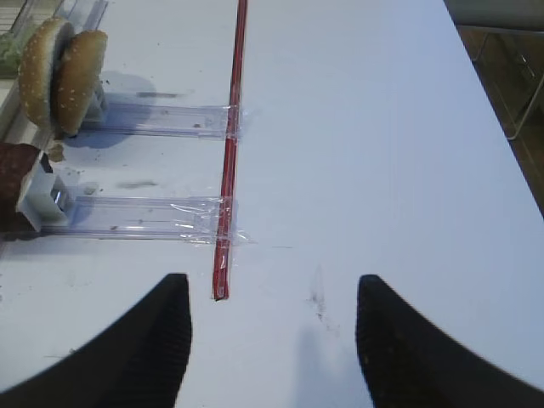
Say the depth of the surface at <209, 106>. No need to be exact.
41cm
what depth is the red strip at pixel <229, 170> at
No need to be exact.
36cm
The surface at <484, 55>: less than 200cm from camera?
yes
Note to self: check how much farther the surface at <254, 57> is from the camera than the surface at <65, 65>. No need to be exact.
14cm
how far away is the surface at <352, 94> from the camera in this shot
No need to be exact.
43cm
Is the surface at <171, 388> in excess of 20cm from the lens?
no
